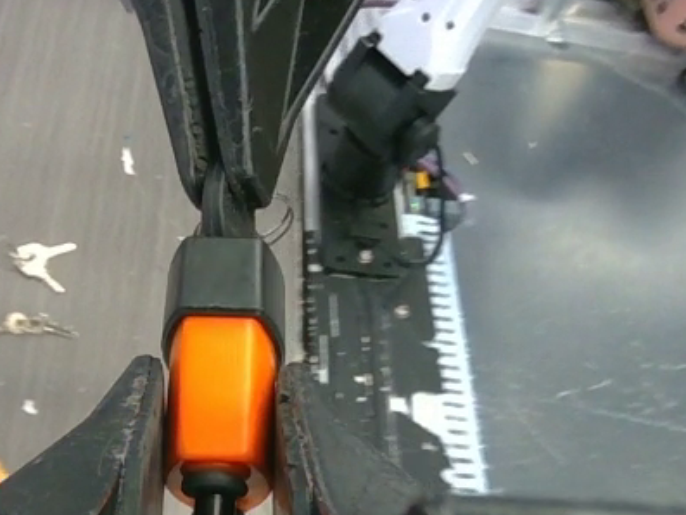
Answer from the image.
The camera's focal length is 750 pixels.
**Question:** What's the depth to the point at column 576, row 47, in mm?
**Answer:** 903

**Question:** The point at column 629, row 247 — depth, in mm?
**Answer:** 742

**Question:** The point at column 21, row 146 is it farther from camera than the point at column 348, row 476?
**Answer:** yes

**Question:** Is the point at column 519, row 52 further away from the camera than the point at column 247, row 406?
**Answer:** yes

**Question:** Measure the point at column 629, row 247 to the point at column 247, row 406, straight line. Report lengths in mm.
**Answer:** 681

